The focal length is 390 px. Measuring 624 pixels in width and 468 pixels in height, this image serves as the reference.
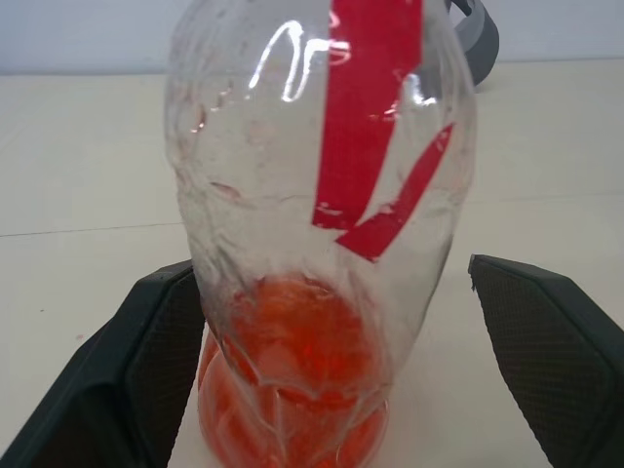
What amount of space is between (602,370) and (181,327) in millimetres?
73

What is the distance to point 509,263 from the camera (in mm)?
89

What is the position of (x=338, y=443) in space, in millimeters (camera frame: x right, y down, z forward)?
(7, 53, 98)

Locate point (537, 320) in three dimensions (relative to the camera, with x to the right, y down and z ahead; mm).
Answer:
(44, 16, 74)

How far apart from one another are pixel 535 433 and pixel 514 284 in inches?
1.15

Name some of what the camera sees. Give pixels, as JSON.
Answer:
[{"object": "little drink", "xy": [293, 370]}]

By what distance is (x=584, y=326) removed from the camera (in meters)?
0.064

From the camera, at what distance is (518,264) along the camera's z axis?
88 mm

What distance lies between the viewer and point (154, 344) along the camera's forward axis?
6.5 cm

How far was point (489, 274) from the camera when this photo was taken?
0.301 feet

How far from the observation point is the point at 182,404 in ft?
0.244

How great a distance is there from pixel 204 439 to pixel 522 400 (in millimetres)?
88

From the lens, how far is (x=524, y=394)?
0.078 m

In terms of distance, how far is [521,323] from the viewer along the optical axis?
0.259 ft
